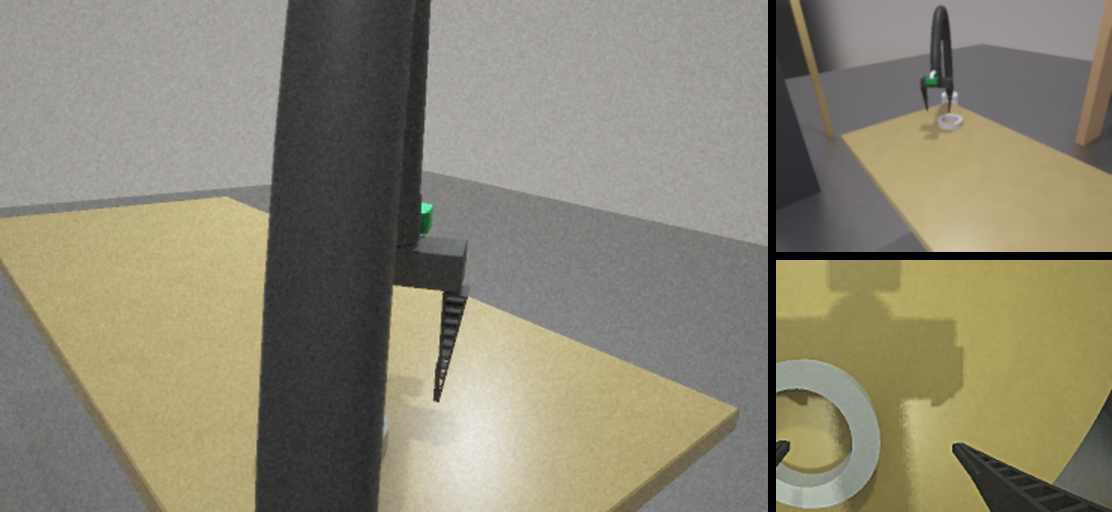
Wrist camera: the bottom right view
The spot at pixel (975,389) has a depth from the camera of 222 mm.
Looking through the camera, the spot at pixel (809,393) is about 188 mm away.
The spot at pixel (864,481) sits 184 mm from the camera.
